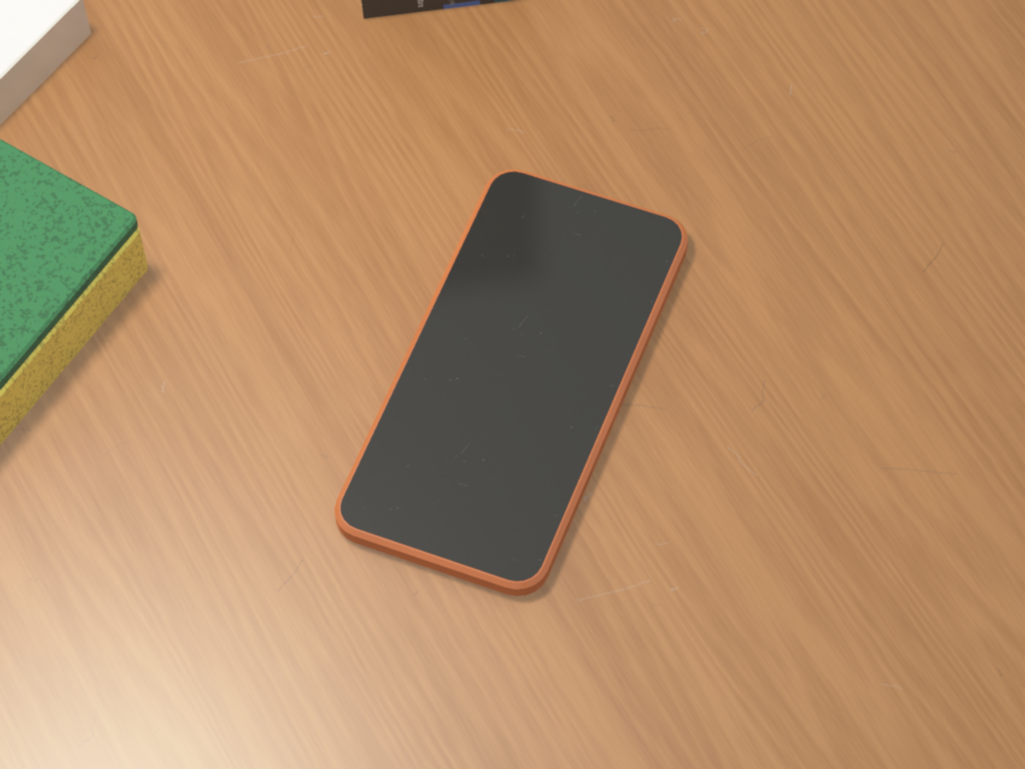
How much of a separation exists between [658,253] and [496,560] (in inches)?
5.09

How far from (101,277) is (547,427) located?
0.158 m

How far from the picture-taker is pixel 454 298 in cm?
103.5

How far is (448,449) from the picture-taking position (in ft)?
3.299

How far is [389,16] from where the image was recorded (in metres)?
1.107

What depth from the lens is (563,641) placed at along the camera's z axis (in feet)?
3.210

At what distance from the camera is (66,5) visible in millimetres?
1084

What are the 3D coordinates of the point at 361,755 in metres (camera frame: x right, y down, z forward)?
(-0.047, 0.116, 0.960)

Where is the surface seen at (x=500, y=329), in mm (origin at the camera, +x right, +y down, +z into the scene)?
(-4, -19, 1028)

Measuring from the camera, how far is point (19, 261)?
1018 mm

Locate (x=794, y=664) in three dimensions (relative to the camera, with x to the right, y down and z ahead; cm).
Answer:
(9.0, 8.9, 97.2)

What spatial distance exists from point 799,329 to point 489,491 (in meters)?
0.124

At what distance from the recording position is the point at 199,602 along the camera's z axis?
989 mm

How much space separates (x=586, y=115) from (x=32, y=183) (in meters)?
0.196

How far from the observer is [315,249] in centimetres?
105.7

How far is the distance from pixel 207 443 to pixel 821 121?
0.246 m

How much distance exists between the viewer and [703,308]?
1.040 m

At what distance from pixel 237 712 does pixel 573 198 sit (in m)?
0.217
